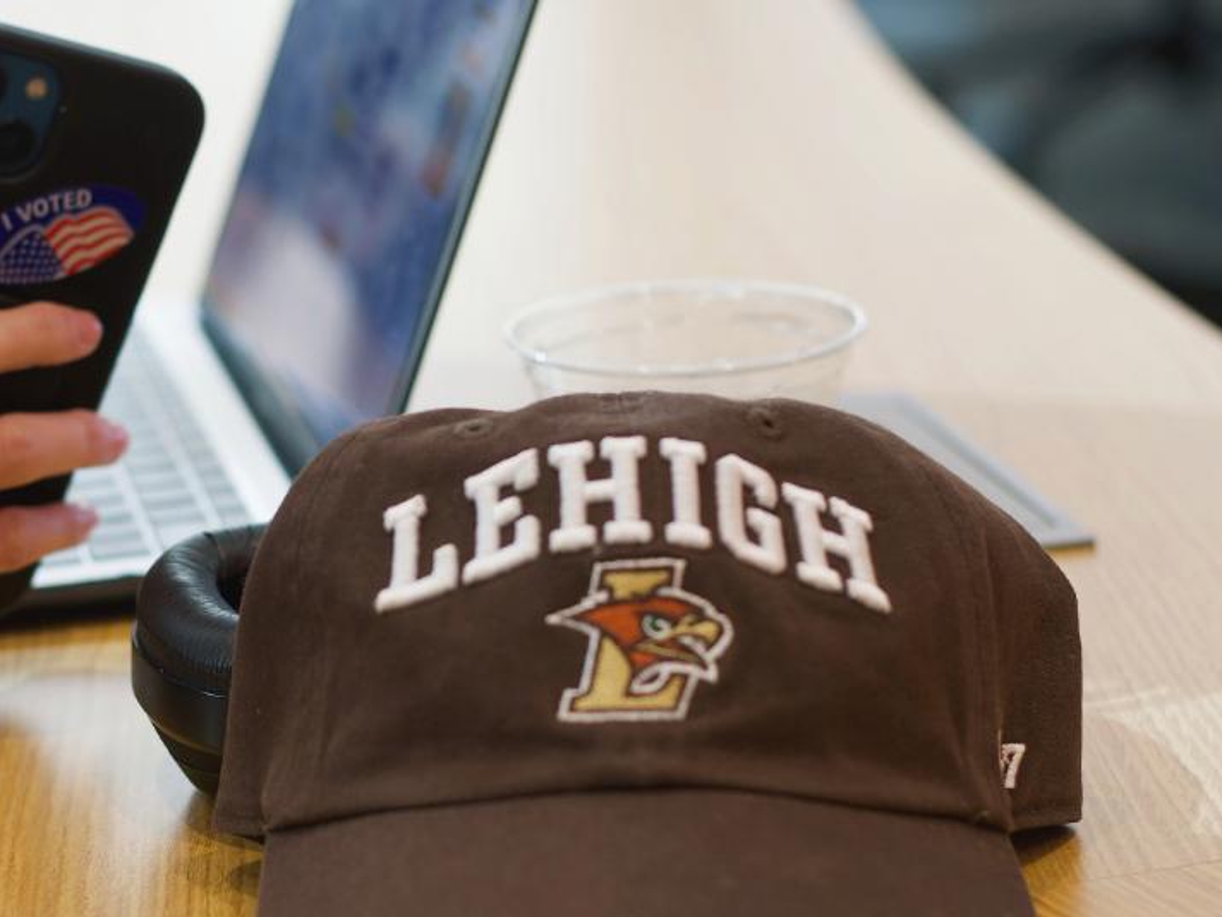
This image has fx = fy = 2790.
Query: need distance the headphone ear cup located at column 191, row 644 to the smartphone located at column 18, row 227
Result: roughly 0.133 m
Query: How far away does the clear plastic cup located at column 692, row 340 sit from the point where this was shot?
Result: roughly 0.865 m
Query: What's the distance to the smartphone from the camera position?
Result: roughly 0.724 m
Query: Report the depth value at the headphone ear cup located at column 191, row 644.
Result: roughly 0.658 m
Query: In this picture, how far from the camera is the spot at column 429, row 739?
Result: roughly 0.607 m
